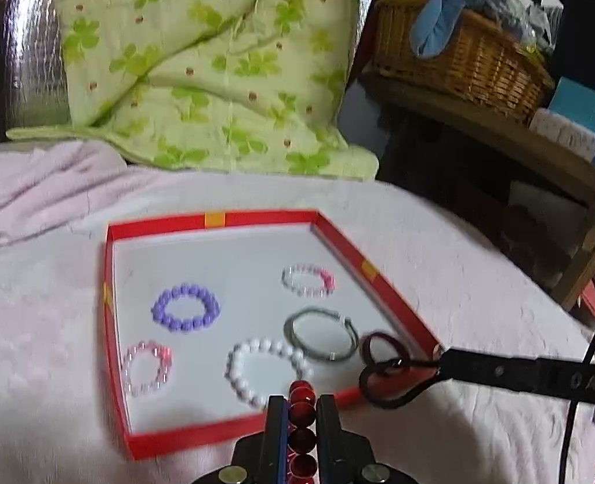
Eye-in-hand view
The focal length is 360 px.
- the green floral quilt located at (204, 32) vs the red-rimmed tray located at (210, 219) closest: the red-rimmed tray
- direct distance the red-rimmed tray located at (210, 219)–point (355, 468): 37.3 cm
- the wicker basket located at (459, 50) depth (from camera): 64.3 cm
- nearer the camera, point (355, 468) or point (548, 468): point (355, 468)
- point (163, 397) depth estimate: 21.8 cm
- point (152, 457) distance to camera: 18.0 cm
